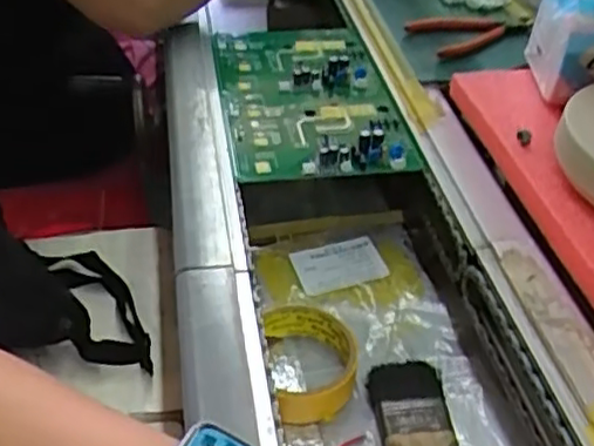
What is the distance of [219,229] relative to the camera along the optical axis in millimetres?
545

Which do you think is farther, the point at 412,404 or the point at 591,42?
the point at 591,42

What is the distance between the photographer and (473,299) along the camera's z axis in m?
0.549

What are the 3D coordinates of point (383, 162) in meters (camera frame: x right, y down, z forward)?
(0.073, -0.051, 0.632)

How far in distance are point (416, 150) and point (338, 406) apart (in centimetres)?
23.4

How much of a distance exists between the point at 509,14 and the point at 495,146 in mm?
360

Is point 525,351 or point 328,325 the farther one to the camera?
point 328,325

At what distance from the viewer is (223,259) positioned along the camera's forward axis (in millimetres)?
518

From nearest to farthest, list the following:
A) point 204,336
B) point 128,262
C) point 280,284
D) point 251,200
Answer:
point 204,336
point 280,284
point 251,200
point 128,262

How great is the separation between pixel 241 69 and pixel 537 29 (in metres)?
0.286

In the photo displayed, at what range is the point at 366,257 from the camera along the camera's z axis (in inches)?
25.42

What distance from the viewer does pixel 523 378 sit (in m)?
0.472

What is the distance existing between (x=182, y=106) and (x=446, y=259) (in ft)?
0.920

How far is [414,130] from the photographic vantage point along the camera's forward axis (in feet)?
2.199

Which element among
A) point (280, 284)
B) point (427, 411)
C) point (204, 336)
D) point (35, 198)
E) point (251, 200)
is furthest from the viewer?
point (35, 198)

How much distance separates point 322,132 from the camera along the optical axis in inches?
26.36

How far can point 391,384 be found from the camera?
539mm

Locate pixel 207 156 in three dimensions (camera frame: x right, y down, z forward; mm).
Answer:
(-73, -54, 614)

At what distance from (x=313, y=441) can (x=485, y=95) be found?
1.057ft

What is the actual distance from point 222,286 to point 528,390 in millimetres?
203

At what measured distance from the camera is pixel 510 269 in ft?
1.701

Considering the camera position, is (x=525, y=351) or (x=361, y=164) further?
(x=361, y=164)

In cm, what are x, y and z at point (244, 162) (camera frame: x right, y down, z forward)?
(-4.4, -5.0, 62.1)
